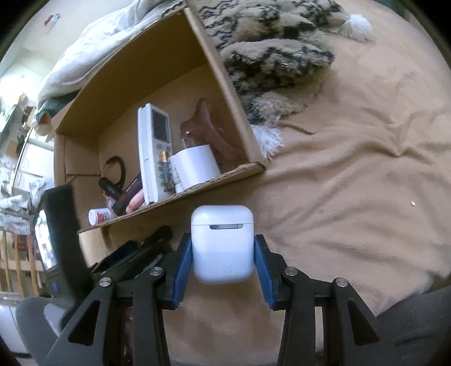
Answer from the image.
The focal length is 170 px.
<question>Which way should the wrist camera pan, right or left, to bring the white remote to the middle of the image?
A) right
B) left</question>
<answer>B</answer>
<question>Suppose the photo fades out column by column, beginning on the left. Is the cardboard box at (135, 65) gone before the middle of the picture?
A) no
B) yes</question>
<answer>B</answer>
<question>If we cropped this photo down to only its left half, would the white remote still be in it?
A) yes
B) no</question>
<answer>A</answer>
